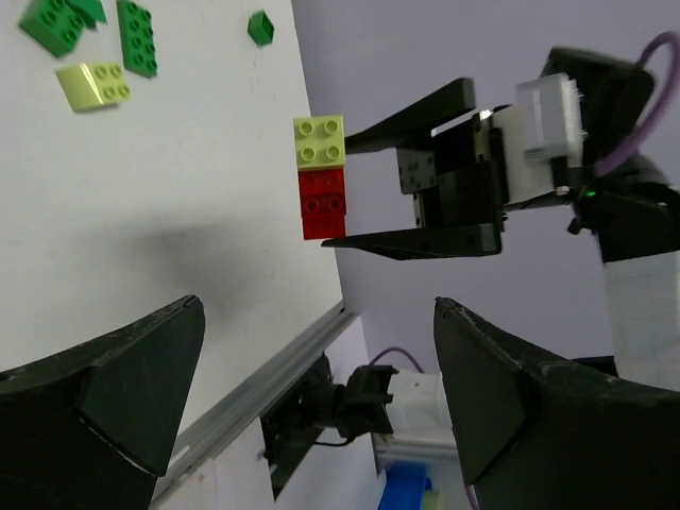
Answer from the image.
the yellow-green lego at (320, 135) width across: 3.1 cm
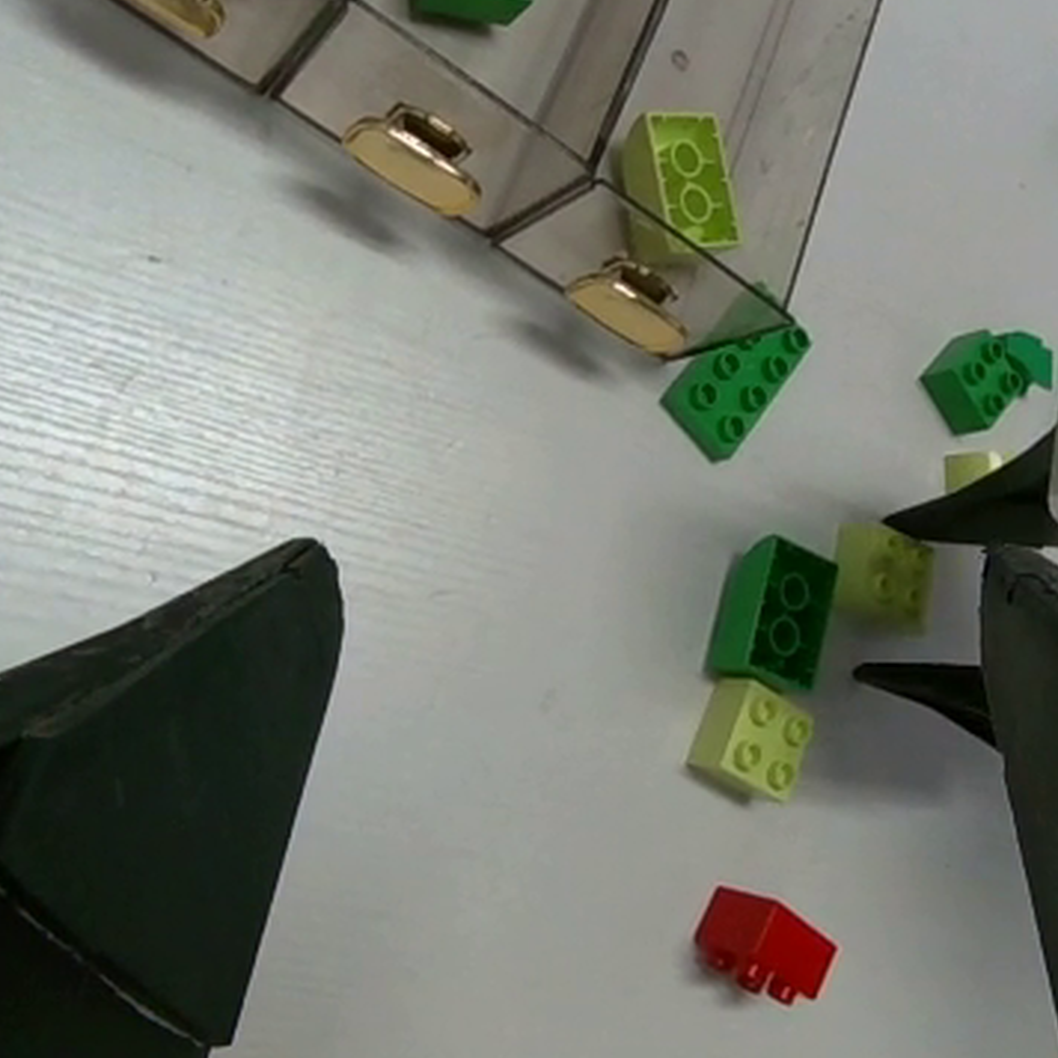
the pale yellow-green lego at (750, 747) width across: 3.6 cm
